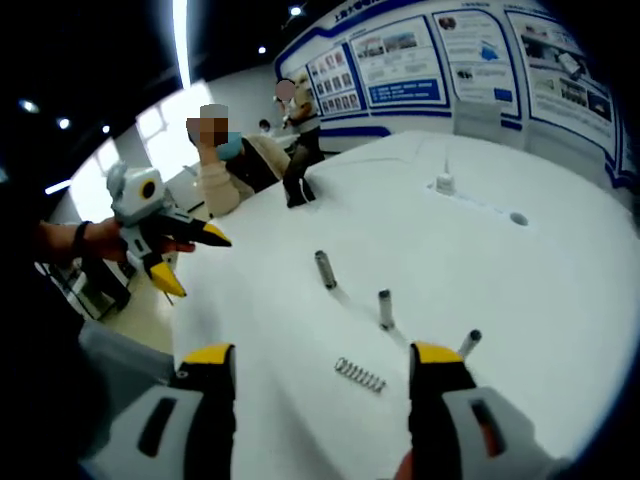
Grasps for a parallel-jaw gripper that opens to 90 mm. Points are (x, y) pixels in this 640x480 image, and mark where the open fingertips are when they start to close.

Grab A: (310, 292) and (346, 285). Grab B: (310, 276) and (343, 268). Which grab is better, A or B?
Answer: B

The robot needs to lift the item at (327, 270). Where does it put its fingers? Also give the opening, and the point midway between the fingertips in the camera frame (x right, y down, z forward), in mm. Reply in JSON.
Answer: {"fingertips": [[323, 288], [329, 257]], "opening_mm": 53, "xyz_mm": [4, 30, 261]}

